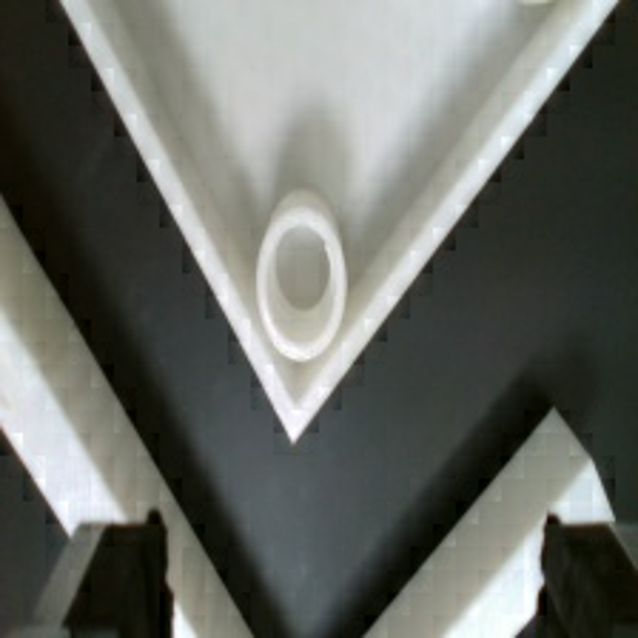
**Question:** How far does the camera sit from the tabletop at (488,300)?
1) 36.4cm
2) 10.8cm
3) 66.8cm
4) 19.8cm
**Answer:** 4

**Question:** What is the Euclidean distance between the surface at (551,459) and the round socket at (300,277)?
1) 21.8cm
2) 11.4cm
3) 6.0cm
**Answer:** 2

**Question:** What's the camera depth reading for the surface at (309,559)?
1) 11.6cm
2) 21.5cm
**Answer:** 2

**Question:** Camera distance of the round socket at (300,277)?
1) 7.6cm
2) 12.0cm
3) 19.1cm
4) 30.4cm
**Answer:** 3

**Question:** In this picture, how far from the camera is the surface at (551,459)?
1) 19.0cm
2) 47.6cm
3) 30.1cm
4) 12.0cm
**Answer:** 1

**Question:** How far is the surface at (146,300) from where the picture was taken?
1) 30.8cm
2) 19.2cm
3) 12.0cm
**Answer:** 2

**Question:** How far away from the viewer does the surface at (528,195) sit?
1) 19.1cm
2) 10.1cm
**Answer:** 1

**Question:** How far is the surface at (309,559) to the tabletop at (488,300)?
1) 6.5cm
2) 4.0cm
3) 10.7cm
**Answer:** 3

